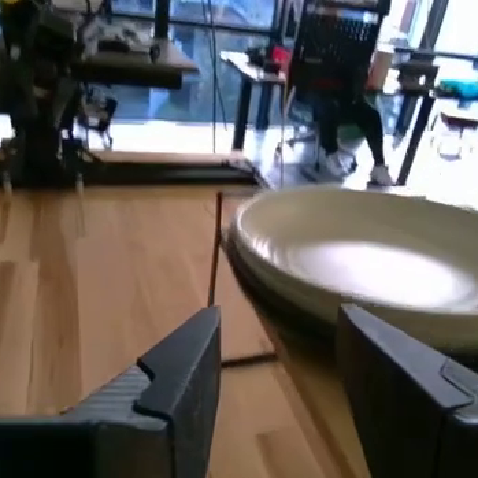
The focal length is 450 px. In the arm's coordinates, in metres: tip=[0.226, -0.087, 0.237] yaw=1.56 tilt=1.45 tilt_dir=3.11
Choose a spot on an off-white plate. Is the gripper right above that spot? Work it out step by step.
Off-white plate: pixel (396, 260)
Spot straight below the gripper: below the image
Offset right in the image: about 0.116 m
Offset up in the image: about 0.192 m
Image right, in the arm's axes = (cos(yaw), sin(yaw)) = (cos(1.56), sin(1.56)) = (0.011, 1.000)
Image up, in the arm's axes = (-sin(yaw), cos(yaw)) = (-1.000, 0.011)
Move = offset right * image right + offset up * image up = 0.116 * (0.011, 1.000) + 0.192 * (-1.000, 0.011) = (-0.191, 0.118) m
Target = tip + move = (0.226, -0.087) + (-0.191, 0.118) = (0.035, 0.031) m
Length of the move = sqrt((-0.191)^2 + 0.118^2) = 0.225 m
Lined up (within 0.02 m)? 0.225 >= 0.02, so no
